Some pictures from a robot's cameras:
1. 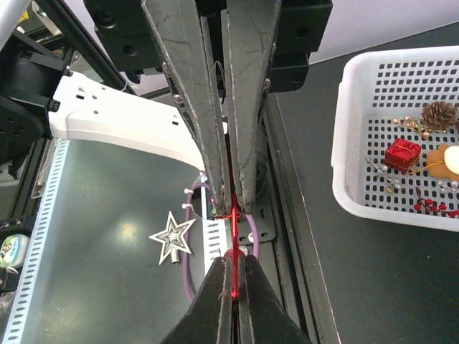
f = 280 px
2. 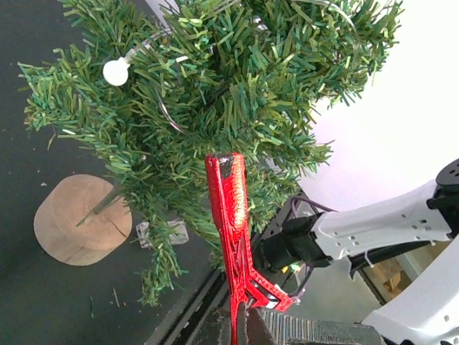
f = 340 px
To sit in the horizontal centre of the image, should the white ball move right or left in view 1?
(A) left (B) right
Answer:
A
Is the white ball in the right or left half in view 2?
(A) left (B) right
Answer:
A
